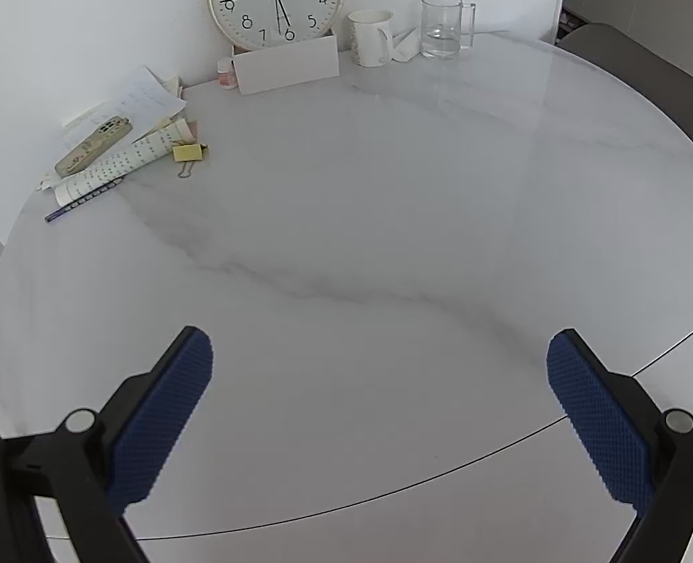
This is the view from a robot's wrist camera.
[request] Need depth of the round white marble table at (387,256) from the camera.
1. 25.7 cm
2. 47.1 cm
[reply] 2.
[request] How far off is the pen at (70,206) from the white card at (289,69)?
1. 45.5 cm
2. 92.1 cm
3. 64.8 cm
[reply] 1.
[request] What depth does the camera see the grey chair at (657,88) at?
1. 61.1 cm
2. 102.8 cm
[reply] 1.
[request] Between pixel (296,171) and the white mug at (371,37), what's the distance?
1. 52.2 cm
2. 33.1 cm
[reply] 2.
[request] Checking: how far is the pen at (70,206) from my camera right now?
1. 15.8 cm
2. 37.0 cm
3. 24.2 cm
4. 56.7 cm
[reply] 4.
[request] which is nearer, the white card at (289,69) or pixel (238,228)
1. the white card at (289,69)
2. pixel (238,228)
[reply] 2.
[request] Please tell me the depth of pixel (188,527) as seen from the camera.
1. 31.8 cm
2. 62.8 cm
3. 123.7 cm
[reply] 1.
